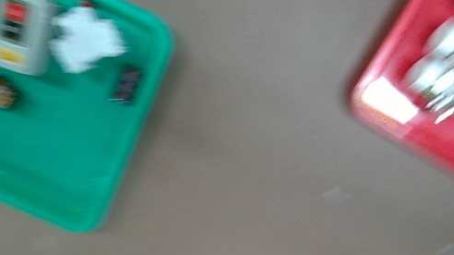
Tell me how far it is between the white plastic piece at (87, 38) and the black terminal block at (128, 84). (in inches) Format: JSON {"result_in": 2.9}
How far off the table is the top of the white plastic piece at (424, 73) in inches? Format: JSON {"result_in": 1.3}
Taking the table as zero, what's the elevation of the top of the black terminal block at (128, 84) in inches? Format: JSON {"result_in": 1.1}
